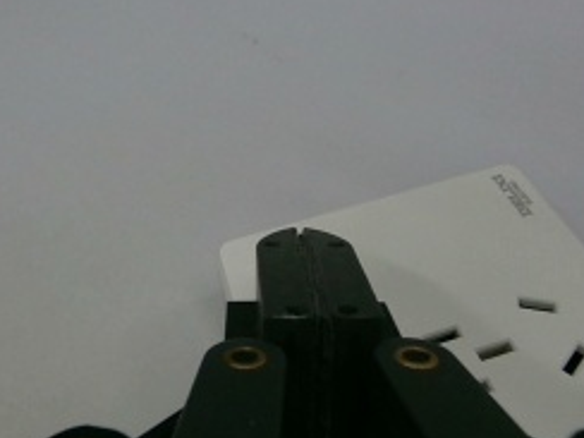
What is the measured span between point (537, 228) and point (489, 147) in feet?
0.196

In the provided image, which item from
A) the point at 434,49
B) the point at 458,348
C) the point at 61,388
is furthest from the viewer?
the point at 434,49

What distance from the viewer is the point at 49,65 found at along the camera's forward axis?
0.761ft

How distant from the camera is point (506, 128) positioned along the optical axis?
7.50 inches

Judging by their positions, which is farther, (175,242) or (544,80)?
(544,80)

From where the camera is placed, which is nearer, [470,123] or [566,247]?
[566,247]

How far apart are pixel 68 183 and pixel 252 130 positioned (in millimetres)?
70

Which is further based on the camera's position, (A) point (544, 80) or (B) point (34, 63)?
(B) point (34, 63)

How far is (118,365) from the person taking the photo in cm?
13.8

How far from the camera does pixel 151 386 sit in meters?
0.134

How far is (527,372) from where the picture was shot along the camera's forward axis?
0.109 m

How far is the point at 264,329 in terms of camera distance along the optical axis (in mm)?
76

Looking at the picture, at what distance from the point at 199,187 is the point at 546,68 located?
0.142 metres

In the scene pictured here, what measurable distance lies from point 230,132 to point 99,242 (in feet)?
0.211

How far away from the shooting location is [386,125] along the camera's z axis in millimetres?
194

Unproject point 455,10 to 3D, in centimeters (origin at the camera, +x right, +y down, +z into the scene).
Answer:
(7.2, -9.2, 24.0)

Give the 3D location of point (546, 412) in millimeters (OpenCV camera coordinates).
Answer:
(50, 38, 103)

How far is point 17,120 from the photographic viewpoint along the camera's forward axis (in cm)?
20.8

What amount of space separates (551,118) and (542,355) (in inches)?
4.37

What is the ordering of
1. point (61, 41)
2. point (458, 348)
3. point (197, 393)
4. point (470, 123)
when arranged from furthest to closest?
point (61, 41) > point (470, 123) > point (458, 348) > point (197, 393)

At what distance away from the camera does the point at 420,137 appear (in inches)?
7.45

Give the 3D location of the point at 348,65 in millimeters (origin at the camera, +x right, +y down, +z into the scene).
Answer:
(23, -63, 219)

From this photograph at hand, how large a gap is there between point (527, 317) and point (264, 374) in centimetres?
7.4
